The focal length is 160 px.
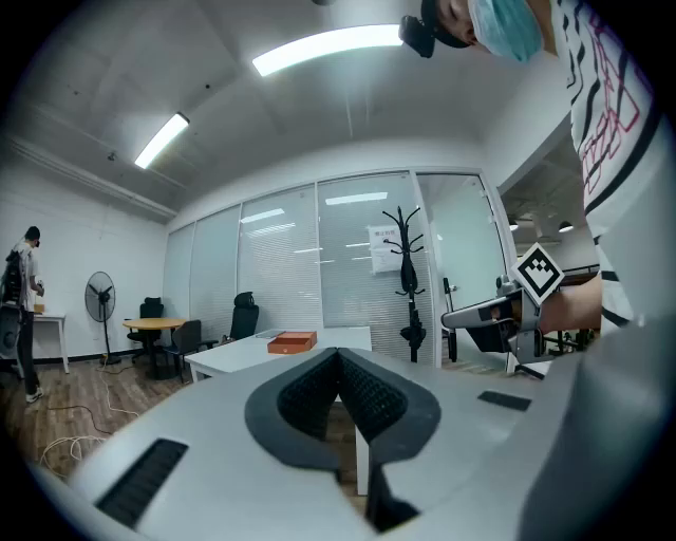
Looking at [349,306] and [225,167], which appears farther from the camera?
[225,167]

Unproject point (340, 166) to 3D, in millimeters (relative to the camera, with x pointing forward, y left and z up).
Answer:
(1775, -40, 1285)

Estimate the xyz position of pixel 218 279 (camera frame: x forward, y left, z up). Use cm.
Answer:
(190.4, 164.7, -13.3)

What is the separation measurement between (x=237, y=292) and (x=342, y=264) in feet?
4.505

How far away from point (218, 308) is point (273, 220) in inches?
55.40

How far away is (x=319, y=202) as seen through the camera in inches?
68.96

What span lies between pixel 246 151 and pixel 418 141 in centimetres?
272.0

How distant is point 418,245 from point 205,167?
13.406 feet

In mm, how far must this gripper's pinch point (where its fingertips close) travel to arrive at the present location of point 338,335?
1214

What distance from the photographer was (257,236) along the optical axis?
1857 millimetres

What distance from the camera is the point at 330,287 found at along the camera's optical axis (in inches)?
62.84

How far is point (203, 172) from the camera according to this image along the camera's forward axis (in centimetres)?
236.2

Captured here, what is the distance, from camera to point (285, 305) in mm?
1660

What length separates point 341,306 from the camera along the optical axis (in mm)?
1549

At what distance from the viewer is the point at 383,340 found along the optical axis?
1.429 m

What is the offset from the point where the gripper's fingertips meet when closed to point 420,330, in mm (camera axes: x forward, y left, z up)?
(951, -609, -394)

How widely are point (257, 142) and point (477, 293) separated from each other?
12.752ft

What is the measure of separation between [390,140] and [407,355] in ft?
8.444

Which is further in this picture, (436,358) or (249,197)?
(249,197)

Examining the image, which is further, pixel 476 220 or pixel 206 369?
pixel 476 220

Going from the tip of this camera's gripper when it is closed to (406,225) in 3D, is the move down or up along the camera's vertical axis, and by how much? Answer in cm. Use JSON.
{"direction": "up", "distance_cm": 42.4}

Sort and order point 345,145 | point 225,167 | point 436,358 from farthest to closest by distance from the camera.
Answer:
1. point 225,167
2. point 345,145
3. point 436,358

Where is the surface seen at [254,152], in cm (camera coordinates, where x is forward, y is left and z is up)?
(211.8, 138.2, 194.8)

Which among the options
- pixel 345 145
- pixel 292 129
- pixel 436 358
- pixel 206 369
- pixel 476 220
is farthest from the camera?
pixel 292 129

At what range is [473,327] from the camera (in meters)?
0.188

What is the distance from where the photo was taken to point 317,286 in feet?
5.310

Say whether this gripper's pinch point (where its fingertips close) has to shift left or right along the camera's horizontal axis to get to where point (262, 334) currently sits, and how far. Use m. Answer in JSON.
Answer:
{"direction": "left", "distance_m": 0.664}
